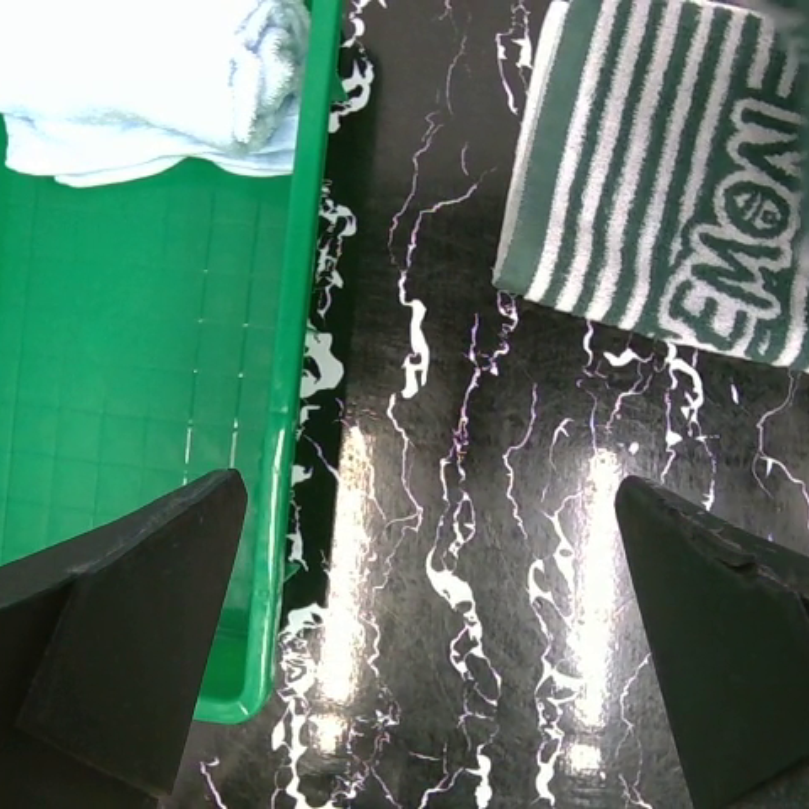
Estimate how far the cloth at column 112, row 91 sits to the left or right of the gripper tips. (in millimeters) About 150 millimeters to the left.
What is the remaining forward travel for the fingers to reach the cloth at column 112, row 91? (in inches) About 8.8 inches, forward only.
